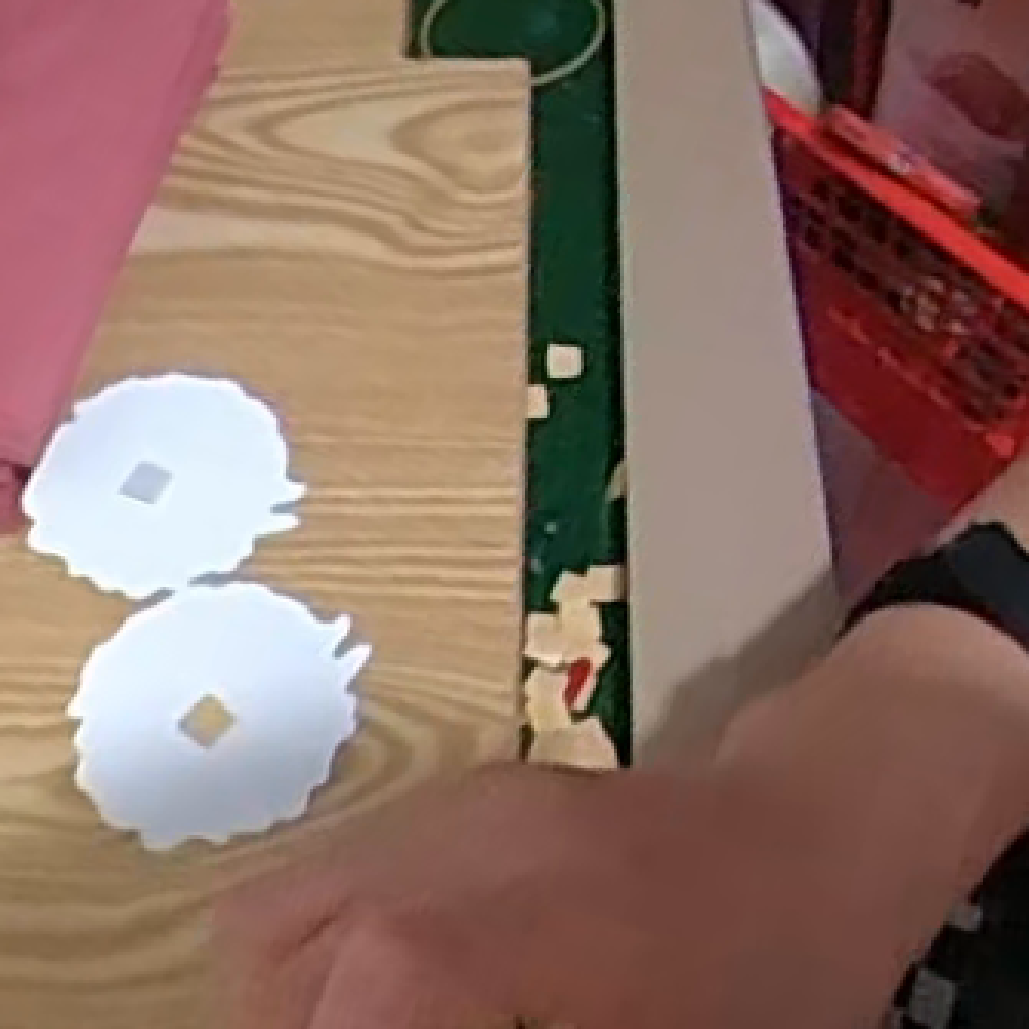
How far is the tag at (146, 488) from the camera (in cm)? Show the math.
Opposite edges: (23, 490), (304, 490)
Actual span ≈ 7.7 cm
Apparent span = 304 - 23 = 281 px
Focal length ≈ 1800 px
Distance from the camera = focal length · actual span / apparent span = 1800 · 7.7 / 281 = 49.3 cm
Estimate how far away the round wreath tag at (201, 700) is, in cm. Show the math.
Opposite edges: (67, 713), (357, 713)
Actual span ≈ 7.3 cm
Apparent span = 357 - 67 = 290 px
Distance from the camera = focal length · actual span / apparent span = 1800 · 7.3 / 290 = 45.3 cm
